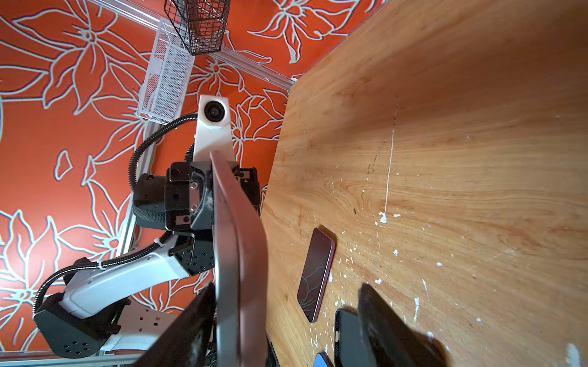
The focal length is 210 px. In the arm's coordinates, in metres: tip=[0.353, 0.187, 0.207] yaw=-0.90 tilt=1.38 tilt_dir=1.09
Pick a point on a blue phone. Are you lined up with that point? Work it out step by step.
Blue phone: at (321, 354)
Where the gripper would land if it went straight down: (502, 312)
Gap right in the picture ≈ -0.258 m
Gap up in the picture ≈ -0.030 m
Picture right, in the arm's axes = (cos(yaw), sin(yaw)) = (cos(-0.90), sin(-0.90)) = (0.622, -0.783)
Picture up, in the arm's axes = (-sin(yaw), cos(yaw)) = (0.783, 0.622)
Move = gap right · picture right + gap up · picture up = -0.258 · (0.622, -0.783) + (-0.030) · (0.783, 0.622) = (-0.184, 0.183) m
Goal = tip + move = (0.353, 0.187) + (-0.184, 0.183) = (0.169, 0.370) m
Distance to move = √((-0.184)² + 0.183²) = 0.260 m
Lined up (within 0.02 m)? 0.260 ≥ 0.02, so no
